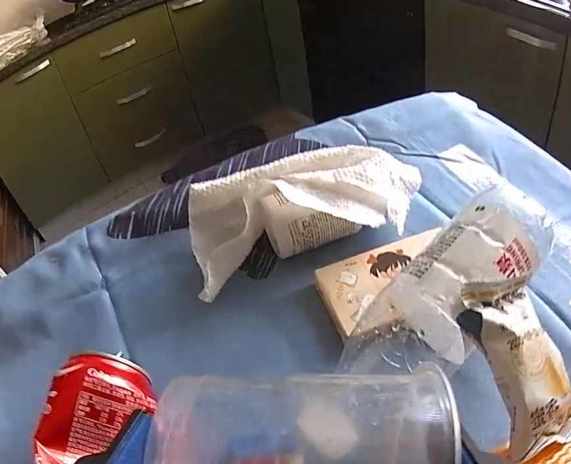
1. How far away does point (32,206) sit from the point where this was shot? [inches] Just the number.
59.5
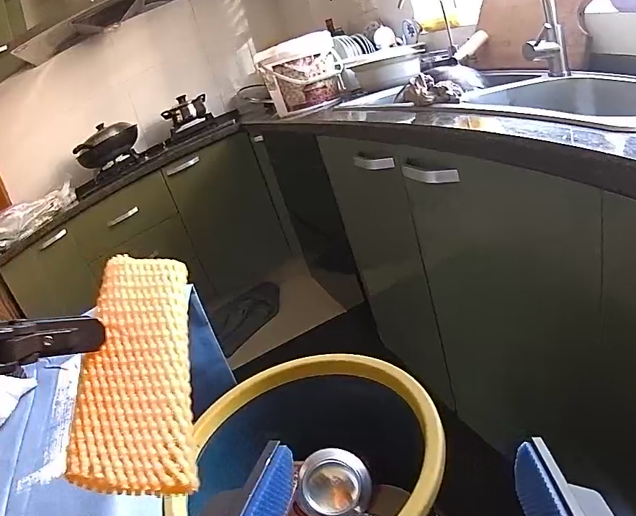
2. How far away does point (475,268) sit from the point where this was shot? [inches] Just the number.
25.1
